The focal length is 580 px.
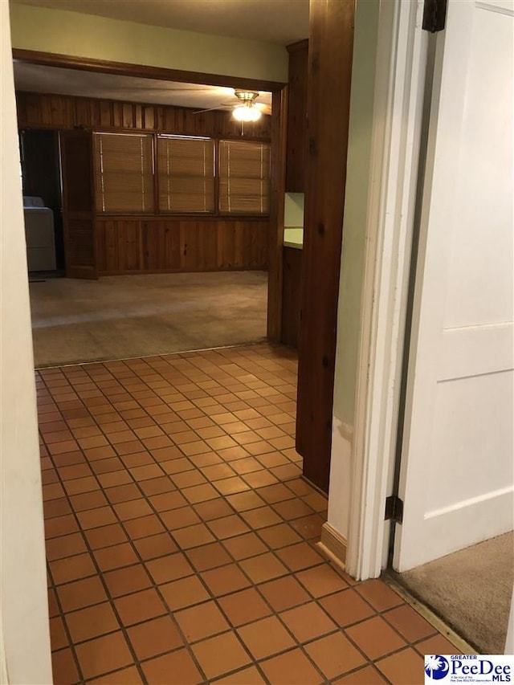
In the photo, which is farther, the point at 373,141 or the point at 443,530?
the point at 443,530

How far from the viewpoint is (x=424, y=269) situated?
5.80ft

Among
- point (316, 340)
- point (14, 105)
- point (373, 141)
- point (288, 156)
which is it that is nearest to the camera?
point (14, 105)

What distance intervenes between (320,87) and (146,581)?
191 cm

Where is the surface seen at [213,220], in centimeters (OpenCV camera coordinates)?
(-67, -188, 896)

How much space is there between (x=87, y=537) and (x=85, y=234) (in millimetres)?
6377

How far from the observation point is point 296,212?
4715mm

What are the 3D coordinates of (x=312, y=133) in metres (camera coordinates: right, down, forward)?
(0.22, -0.84, 2.35)

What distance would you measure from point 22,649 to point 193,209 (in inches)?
317

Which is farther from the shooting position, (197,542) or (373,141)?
(197,542)

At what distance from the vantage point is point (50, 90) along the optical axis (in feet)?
24.0

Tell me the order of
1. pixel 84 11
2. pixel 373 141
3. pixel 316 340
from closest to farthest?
pixel 373 141
pixel 316 340
pixel 84 11

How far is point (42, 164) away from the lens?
9.02m

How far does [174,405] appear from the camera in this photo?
3508 millimetres

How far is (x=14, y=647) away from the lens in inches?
47.2

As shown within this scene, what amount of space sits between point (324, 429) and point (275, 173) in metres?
2.76

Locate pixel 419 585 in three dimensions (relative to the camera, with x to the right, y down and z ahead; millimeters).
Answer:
(541, 807, 1939)

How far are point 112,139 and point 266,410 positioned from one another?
5.96 meters

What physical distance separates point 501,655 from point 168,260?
7824mm

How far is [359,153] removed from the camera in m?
1.78

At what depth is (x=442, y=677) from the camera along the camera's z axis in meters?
1.55

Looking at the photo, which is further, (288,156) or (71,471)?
(288,156)

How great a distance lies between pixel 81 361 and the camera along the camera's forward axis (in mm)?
4352
